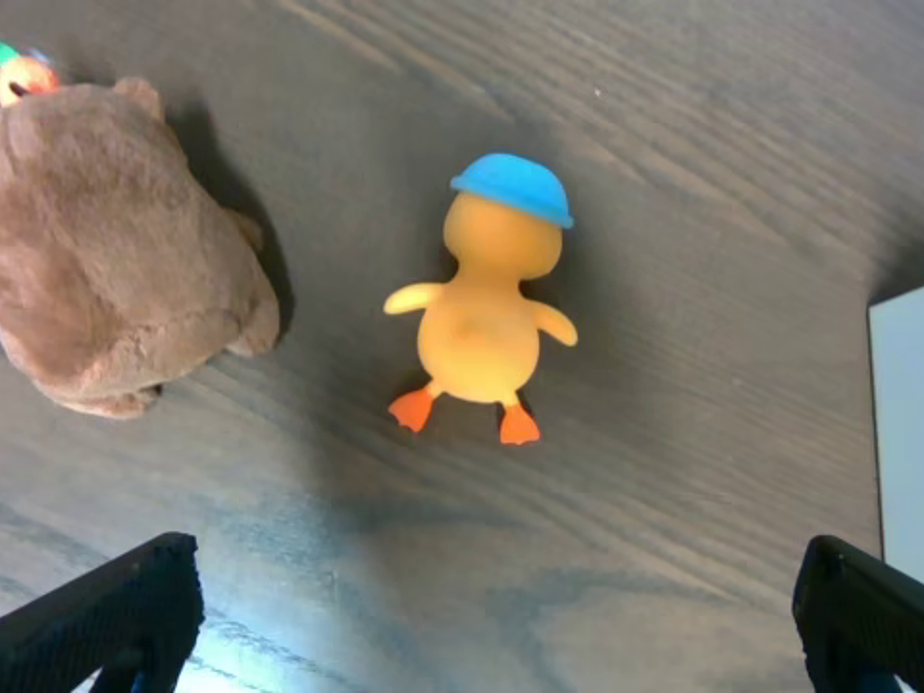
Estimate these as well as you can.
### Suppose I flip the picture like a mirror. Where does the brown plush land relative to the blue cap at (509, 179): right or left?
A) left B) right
B)

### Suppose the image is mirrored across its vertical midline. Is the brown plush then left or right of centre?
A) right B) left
A)

